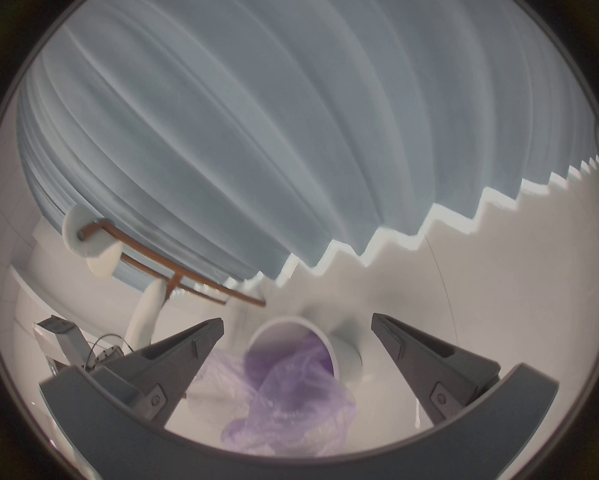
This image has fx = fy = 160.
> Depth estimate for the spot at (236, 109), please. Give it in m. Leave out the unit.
0.266
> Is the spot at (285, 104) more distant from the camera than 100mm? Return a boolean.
true
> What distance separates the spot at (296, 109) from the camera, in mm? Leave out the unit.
239
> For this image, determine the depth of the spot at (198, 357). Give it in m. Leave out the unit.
0.062
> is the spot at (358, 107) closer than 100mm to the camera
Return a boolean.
false
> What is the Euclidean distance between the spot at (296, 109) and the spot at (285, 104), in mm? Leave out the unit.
22
